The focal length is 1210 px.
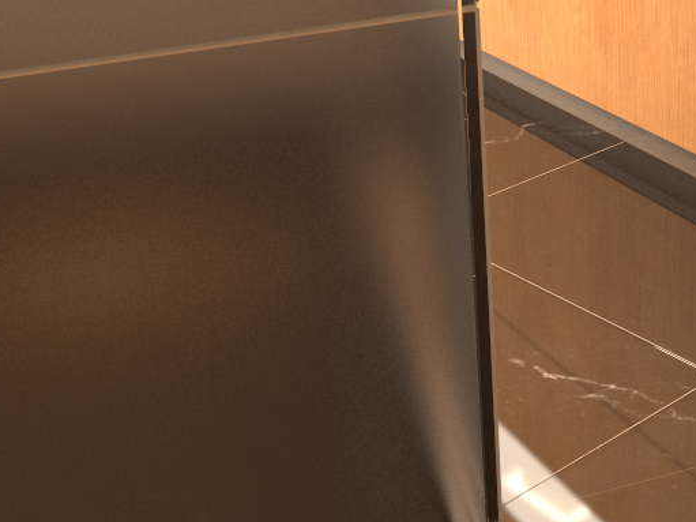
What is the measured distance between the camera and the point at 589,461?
162 cm

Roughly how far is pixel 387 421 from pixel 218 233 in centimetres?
42

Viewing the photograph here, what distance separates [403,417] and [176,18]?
0.72 m

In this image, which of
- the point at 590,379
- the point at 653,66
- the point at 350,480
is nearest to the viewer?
the point at 653,66

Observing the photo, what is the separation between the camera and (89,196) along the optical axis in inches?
63.6

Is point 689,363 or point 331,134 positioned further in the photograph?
point 331,134

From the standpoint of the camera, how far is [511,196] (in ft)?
5.31

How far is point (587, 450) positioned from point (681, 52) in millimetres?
627

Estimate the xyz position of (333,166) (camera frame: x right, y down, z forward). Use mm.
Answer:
(-20, -131, 1679)

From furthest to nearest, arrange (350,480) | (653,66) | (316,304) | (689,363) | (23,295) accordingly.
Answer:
(350,480), (316,304), (23,295), (689,363), (653,66)

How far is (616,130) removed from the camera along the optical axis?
4.39 ft

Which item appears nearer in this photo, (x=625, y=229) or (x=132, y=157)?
(x=625, y=229)

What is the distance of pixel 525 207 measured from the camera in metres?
1.59

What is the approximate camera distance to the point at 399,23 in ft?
5.28

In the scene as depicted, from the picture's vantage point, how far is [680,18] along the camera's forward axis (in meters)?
1.18

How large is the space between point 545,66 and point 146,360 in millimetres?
706

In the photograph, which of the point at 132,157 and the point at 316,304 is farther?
the point at 316,304

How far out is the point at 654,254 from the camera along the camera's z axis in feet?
4.38

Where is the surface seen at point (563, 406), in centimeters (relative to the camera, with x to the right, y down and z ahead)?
(29, 20, 164)

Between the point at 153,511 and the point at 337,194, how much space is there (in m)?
0.56

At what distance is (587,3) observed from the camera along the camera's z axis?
4.34 ft

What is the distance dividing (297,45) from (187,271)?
35cm

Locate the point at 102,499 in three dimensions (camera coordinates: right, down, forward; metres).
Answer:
(-0.35, 0.34, 1.82)
